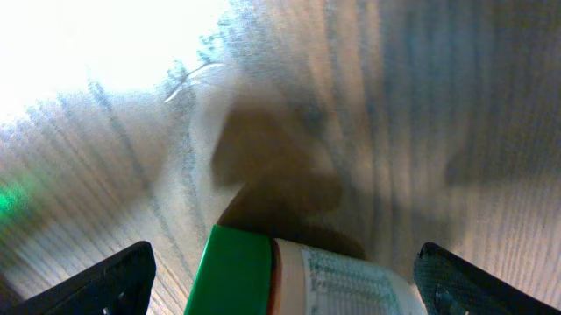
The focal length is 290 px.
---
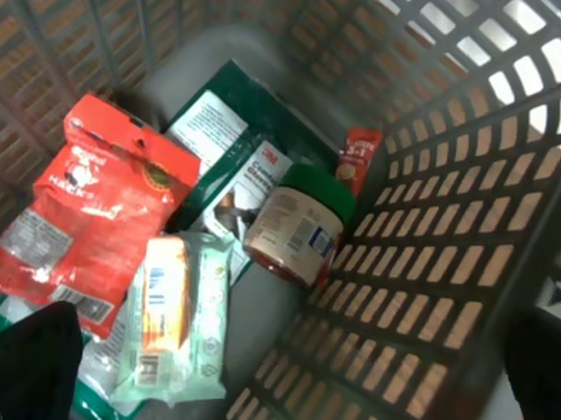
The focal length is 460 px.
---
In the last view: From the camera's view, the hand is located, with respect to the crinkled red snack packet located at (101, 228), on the right.
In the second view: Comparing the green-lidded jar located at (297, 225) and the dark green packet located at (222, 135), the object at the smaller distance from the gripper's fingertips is the green-lidded jar.
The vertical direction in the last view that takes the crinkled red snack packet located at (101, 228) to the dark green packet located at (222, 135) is up.
